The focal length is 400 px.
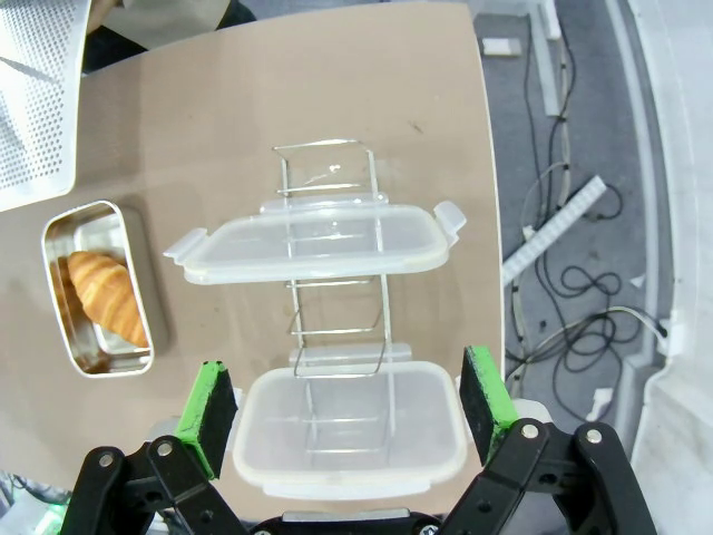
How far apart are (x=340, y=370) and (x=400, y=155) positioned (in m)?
0.224

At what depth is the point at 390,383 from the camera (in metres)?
0.391

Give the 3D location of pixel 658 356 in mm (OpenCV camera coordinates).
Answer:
(1163, 307, 1231)

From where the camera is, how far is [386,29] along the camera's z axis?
0.361 metres

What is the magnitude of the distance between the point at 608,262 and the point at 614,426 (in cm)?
68.9

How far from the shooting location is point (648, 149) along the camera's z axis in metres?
1.166

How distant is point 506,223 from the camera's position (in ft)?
4.145

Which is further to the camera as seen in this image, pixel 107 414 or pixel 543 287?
pixel 543 287

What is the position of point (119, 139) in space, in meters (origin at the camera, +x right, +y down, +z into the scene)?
(-0.272, -0.156, 0.392)

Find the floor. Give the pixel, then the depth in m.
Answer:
[518,168], 1.224 m

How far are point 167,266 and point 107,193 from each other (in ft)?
0.390

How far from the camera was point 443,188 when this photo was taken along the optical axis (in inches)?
15.19

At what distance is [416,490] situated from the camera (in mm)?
271

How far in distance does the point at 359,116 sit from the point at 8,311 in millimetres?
564

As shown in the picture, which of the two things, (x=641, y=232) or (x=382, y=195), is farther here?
(x=641, y=232)

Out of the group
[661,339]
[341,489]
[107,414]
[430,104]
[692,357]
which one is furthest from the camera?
[661,339]

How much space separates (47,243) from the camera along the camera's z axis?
359mm

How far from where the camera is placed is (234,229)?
0.355m
